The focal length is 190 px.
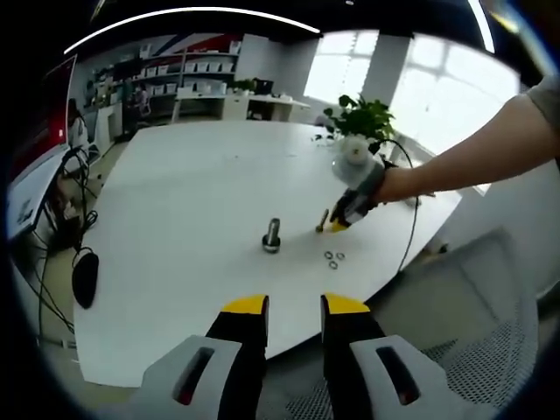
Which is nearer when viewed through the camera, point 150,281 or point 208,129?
point 150,281

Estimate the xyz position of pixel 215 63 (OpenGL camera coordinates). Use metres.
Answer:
(-2.185, 4.283, -3.636)

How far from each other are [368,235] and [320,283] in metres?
0.209

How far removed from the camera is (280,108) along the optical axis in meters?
3.120

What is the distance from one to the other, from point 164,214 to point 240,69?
568.4 cm

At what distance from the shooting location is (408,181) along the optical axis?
0.841 feet

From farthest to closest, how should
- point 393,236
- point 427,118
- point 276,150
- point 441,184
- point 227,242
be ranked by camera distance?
point 427,118 → point 276,150 → point 393,236 → point 227,242 → point 441,184

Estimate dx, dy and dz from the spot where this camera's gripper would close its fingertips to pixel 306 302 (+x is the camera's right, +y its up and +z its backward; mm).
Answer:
(26, -93, -154)

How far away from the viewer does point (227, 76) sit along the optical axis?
400.2 centimetres

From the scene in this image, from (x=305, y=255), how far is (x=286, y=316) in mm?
134

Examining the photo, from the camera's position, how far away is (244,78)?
4.191m

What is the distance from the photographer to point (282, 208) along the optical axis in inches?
17.81

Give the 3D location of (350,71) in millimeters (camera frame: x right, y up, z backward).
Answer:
(1250, 3079, -2990)

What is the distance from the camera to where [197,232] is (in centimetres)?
33.5

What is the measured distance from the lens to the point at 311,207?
1.585ft

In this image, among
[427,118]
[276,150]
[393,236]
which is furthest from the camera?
[427,118]

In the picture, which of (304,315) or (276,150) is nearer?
(304,315)

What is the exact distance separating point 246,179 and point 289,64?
566.9 centimetres

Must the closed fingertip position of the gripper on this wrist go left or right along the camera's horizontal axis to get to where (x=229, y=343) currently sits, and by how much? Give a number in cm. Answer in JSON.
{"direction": "left", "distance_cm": 2.3}

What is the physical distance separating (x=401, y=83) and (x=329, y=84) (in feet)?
6.142

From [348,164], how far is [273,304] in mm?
244

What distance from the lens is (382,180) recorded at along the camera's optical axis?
0.284 meters

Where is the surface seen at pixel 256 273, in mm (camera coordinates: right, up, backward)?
(-61, -101, -302)

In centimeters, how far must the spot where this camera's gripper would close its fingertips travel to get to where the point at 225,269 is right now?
20.5

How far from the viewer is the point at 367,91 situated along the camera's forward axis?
285.5cm

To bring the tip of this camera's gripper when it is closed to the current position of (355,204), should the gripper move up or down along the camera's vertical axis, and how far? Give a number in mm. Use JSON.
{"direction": "up", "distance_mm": 68}
